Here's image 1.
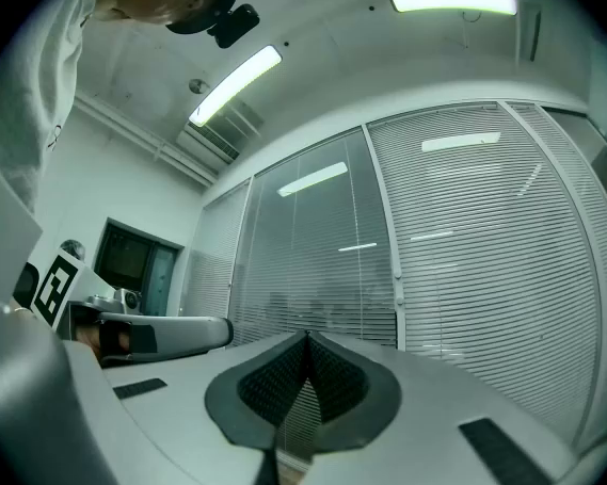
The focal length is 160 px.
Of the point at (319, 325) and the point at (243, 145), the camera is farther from the point at (243, 145).
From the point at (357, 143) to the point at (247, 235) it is 1.11m.
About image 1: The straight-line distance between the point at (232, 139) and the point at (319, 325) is 2.99m.
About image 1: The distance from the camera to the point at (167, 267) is 2.14m.
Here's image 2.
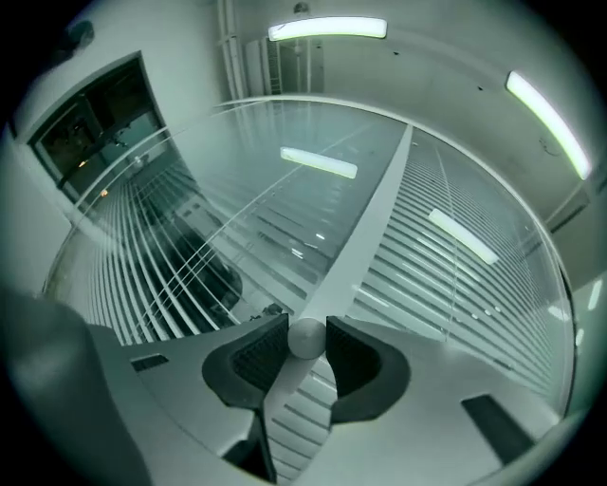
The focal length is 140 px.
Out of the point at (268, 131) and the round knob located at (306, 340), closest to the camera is the round knob located at (306, 340).
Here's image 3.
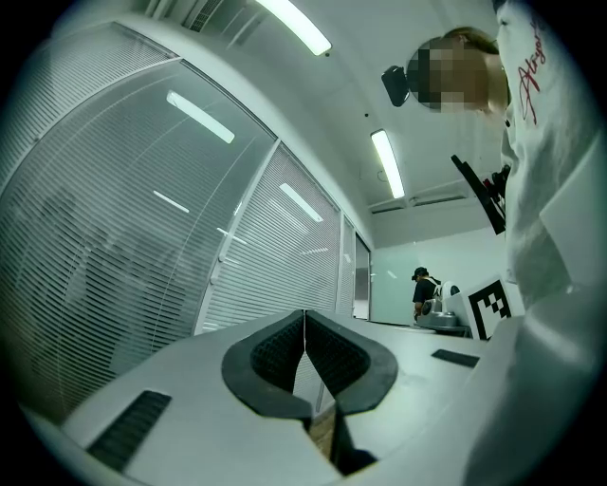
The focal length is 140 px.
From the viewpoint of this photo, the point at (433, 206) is 2.69m away.
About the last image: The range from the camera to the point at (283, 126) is 1.23m.
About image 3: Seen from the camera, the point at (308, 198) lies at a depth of 1.32m.
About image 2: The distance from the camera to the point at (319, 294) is 0.11m.
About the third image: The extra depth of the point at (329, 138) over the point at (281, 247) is 1.30m.
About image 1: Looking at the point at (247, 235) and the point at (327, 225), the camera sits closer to the point at (327, 225).
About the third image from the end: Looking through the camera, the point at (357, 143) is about 1.04m away.
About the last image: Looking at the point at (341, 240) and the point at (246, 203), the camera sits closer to the point at (246, 203).
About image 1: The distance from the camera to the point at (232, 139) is 2.35m.
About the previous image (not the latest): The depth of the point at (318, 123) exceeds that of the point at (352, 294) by 0.36m.
